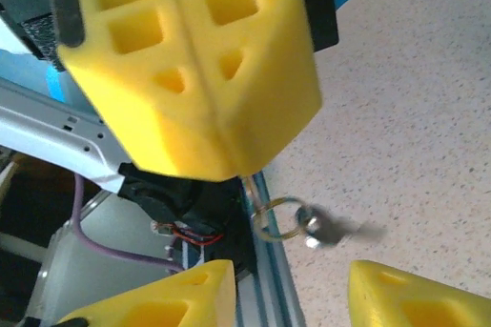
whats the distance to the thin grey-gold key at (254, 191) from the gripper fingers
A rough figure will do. About 0.37 metres straight-line.
